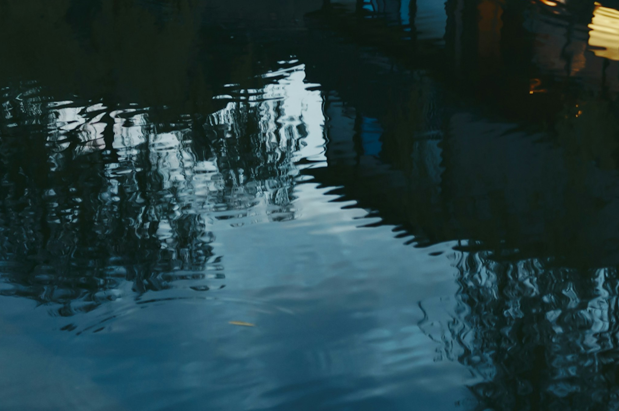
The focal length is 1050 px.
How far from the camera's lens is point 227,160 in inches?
372

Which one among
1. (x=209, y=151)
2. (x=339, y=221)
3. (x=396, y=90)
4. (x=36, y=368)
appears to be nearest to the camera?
(x=36, y=368)

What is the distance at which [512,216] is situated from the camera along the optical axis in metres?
8.28

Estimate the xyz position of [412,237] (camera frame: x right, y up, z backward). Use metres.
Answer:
(0.79, -0.24, -8.00)

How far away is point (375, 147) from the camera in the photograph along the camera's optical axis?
9.30m

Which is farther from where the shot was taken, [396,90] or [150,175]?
[396,90]

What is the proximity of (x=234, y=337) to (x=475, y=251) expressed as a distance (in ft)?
7.01

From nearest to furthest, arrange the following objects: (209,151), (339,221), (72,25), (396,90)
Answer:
1. (339,221)
2. (209,151)
3. (396,90)
4. (72,25)

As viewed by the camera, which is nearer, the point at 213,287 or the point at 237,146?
the point at 213,287

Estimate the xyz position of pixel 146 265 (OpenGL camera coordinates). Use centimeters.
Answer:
(-117, -43, -753)

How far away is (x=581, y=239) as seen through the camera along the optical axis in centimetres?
793

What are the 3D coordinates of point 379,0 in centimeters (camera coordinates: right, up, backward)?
(98, 287, -1490)

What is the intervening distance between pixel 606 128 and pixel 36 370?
614 centimetres

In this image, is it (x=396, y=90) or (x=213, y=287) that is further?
(x=396, y=90)

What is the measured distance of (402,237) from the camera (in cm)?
798

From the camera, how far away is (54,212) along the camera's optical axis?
850 centimetres

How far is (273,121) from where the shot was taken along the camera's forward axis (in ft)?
34.0

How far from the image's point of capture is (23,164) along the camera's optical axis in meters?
9.50

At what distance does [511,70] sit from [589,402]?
6.41 m

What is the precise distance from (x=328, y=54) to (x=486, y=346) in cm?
660

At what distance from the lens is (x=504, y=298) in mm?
7065

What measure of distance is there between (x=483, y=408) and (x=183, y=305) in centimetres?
214

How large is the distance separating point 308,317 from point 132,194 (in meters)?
2.64
